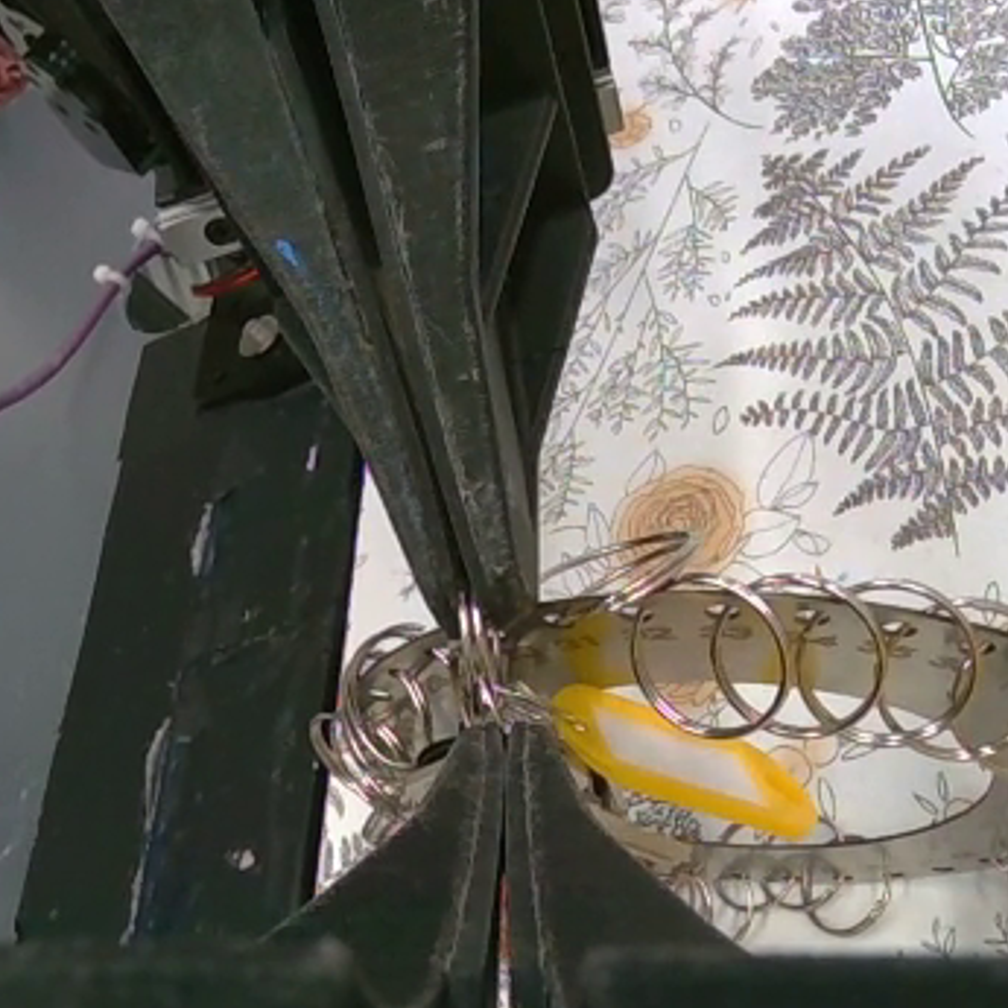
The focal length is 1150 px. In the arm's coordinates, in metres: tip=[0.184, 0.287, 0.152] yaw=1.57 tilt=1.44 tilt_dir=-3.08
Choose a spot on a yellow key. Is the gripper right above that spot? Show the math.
Yellow key: pixel (617, 737)
Going straight down, the gripper lands at: (803, 981)
Error right in the picture ≈ 0.007 m (measured parallel to the ground, though from here the point appears left of the landing spot)
Error up in the picture ≈ 0.008 m
Picture right, in the arm's axes = (cos(yaw), sin(yaw)) = (cos(1.57), sin(1.57)) = (0.001, 1.000)
Picture up, in the arm's axes = (-sin(yaw), cos(yaw)) = (-1.000, 0.001)
Move = error right × picture right + error up × picture up = 0.007 × (0.001, 1.000) + 0.008 × (-1.000, 0.001) = (-0.008, 0.007) m
New position = tip + move = (0.184, 0.287) + (-0.008, 0.007) = (0.176, 0.294) m
Distance to move = √((-0.008)² + 0.007²) = 0.011 m
Lined up (within 0.02 m)? 0.011 < 0.02, so yes
